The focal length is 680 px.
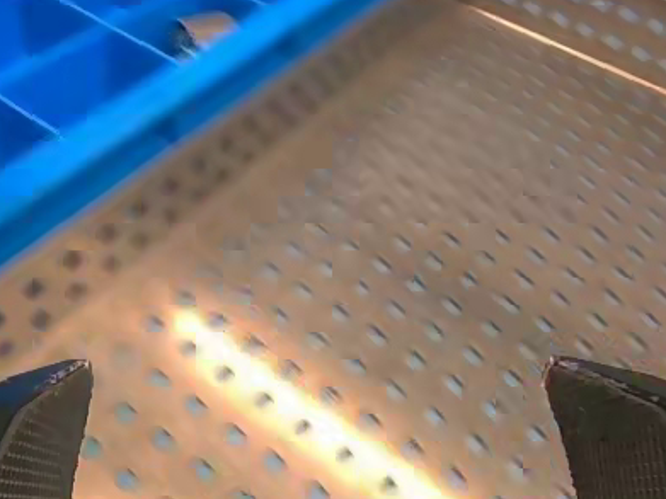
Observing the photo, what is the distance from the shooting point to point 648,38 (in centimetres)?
38.3

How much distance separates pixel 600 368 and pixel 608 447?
0.012 meters

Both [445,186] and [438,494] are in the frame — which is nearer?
[438,494]

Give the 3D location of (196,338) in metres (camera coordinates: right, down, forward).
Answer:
(-0.047, 0.030, 0.225)

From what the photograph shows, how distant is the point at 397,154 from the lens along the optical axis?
31.7 centimetres

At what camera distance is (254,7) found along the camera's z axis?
0.290m

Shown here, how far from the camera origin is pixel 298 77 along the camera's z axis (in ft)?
0.917

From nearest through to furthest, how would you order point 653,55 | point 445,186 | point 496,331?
point 496,331, point 445,186, point 653,55

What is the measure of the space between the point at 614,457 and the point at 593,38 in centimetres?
35.3

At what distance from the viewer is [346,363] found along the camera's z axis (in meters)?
0.234

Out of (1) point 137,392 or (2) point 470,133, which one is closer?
(1) point 137,392

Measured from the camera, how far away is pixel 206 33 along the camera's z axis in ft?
0.902

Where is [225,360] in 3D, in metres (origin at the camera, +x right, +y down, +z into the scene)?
(-0.036, 0.037, 0.222)

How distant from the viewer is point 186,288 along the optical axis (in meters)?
0.236

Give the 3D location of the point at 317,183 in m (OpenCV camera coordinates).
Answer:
(-0.007, -0.028, 0.289)

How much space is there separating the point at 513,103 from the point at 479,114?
0.083 feet

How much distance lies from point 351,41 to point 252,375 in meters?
0.163

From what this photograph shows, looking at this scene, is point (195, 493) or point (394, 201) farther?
point (394, 201)

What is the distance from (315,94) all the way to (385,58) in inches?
2.80

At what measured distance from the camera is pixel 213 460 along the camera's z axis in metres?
0.199

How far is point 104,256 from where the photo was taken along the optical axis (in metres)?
0.215

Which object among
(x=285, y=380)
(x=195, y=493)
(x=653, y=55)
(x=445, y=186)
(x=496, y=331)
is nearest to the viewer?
(x=195, y=493)

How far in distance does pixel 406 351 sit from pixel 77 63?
168 mm
